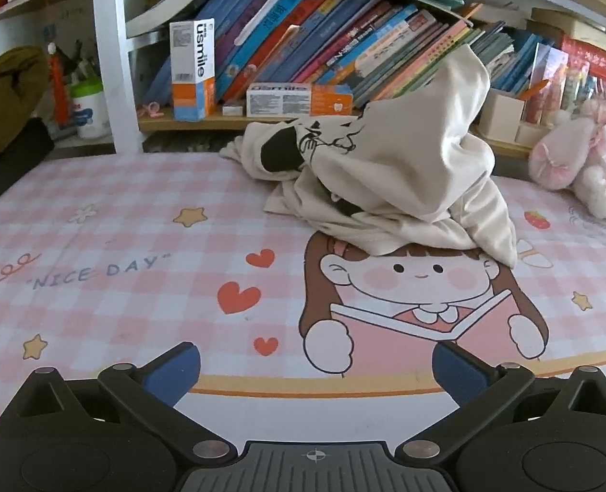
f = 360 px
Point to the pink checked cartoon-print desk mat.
(125, 263)
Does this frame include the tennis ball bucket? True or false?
false
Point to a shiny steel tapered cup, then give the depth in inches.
can't see any shiny steel tapered cup
